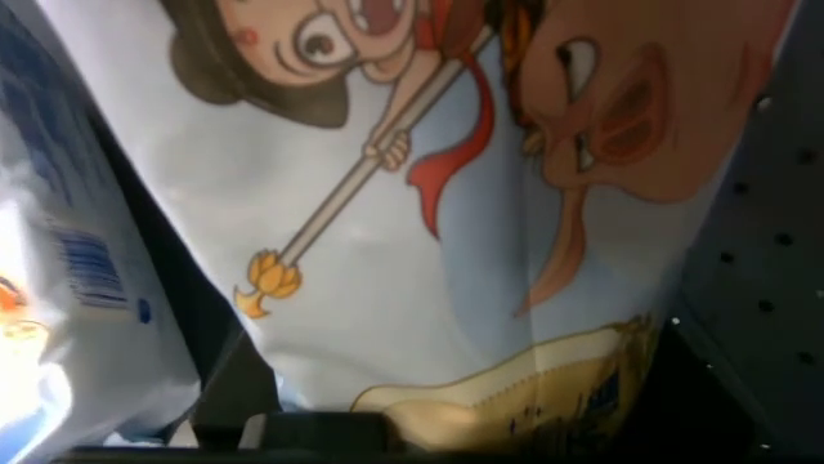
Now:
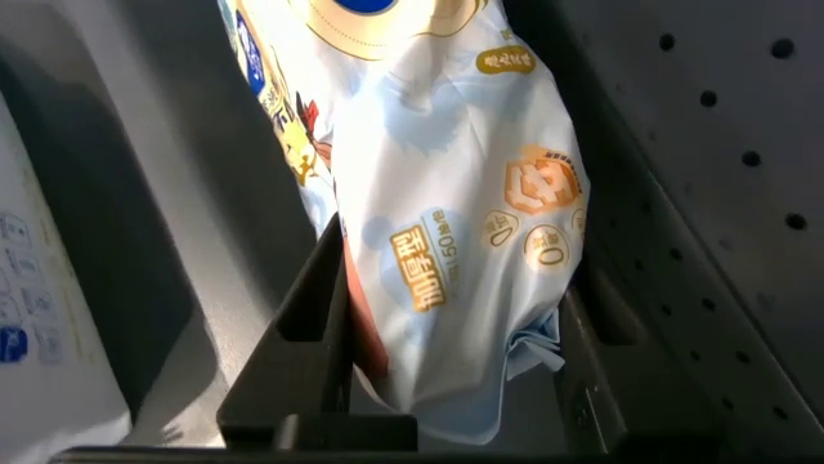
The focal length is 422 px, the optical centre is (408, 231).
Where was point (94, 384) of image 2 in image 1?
[180, 353]
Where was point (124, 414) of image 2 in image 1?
[197, 380]
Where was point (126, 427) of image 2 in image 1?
[198, 391]
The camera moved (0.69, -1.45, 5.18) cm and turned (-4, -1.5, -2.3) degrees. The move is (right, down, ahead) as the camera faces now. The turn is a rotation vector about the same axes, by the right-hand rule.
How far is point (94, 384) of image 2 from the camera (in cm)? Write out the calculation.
Same point in image 1: (180, 353)
Lens distortion: small
Corrected for the turn = (180, 353) rotated by (4, 1.5, 2.3) degrees = (194, 312)
Shift in x = 194 - 94 = 100 px
Pixels from centre = 194 - 408 = -214 px
Depth = (focal length × move right - pixels from centre × move ahead) / shift = (422 × 0.69 - (-214) × 5.18) / 100 = (291.18 - (-1108.52)) / 100 = 1399.7 / 100 = 14.0 cm
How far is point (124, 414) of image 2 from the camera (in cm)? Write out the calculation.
Same point in image 1: (197, 380)
Lens distortion: small
Corrected for the turn = (197, 380) rotated by (4, 1.5, 2.3) degrees = (210, 338)
Shift in x = 210 - 124 = 86 px
Pixels from centre = 210 - 408 = -198 px
Depth = (focal length × move right - pixels from centre × move ahead) / shift = (422 × 0.69 - (-198) × 5.18) / 86 = (291.18 - (-1025.64)) / 86 = 1316.82 / 86 = 15.3 cm
